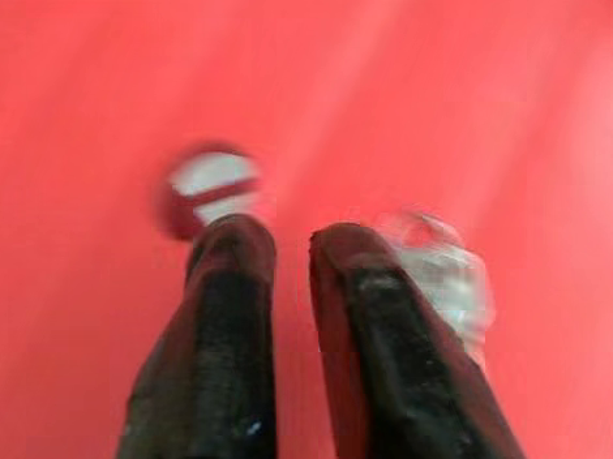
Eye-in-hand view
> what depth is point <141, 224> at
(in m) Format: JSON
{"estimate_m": 0.142}
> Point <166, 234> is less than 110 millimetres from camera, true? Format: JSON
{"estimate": false}
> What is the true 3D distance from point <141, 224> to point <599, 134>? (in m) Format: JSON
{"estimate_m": 0.123}
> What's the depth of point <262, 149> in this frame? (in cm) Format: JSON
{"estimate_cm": 14.6}
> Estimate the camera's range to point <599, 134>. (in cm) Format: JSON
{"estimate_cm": 13.6}
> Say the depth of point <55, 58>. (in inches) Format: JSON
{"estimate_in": 6.7}
